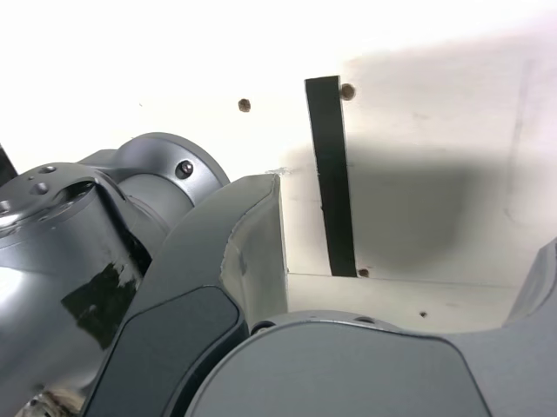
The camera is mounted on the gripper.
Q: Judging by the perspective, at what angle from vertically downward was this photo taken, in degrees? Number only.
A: 35
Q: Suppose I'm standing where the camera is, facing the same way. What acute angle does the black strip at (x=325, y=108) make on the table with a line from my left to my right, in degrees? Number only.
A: 79
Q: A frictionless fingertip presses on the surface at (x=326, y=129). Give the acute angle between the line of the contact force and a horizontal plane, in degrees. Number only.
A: 90
